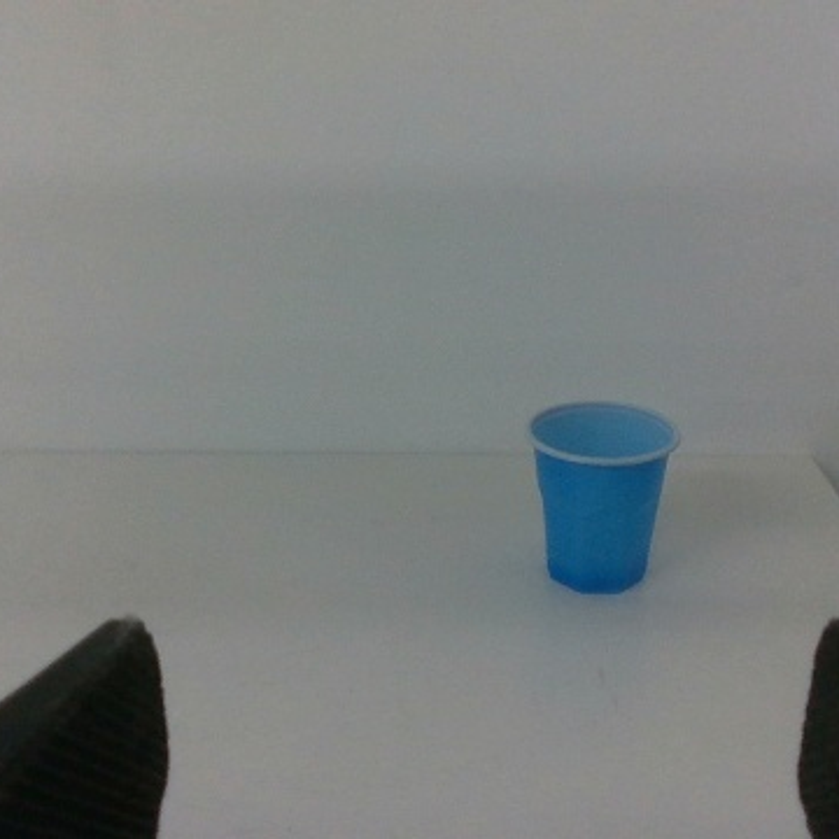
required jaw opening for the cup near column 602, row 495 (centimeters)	5.3
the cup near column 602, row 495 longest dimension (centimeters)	9.2
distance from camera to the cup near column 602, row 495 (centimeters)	47.3
